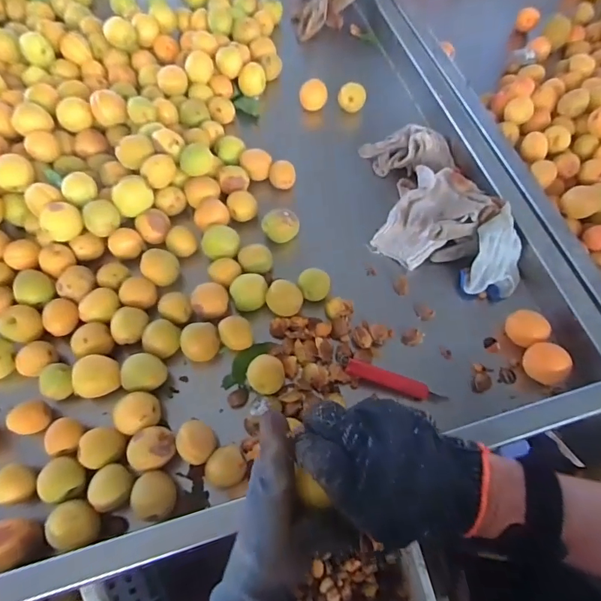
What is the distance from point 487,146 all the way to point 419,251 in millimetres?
196

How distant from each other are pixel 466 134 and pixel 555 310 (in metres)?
0.283

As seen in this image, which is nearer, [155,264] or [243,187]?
[155,264]

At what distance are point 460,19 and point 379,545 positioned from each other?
1224mm

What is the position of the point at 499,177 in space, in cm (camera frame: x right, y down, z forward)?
(27.2, -16.7, 59.1)

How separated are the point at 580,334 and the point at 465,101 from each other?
1.275 feet

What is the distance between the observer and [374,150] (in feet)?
2.168

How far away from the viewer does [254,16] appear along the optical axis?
0.777 metres

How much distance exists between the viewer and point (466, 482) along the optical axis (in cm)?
28.5

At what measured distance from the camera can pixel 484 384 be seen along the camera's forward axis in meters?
0.495

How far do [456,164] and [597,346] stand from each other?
0.330 metres

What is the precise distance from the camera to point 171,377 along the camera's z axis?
0.503 m

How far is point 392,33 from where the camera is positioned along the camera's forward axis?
2.451 feet

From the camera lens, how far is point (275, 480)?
28.6cm

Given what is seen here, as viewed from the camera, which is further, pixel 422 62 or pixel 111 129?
pixel 422 62

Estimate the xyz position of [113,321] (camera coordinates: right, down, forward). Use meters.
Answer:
(-0.213, 0.023, 0.492)

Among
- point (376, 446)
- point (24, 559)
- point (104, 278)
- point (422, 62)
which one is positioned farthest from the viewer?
point (422, 62)

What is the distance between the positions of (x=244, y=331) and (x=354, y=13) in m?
0.732

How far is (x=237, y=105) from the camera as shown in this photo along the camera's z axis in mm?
697

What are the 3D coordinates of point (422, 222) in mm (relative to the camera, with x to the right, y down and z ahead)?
(161, -102, 572)

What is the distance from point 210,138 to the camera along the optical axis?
629 mm

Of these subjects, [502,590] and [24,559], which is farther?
[502,590]

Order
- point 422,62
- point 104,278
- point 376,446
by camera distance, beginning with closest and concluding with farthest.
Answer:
1. point 376,446
2. point 104,278
3. point 422,62
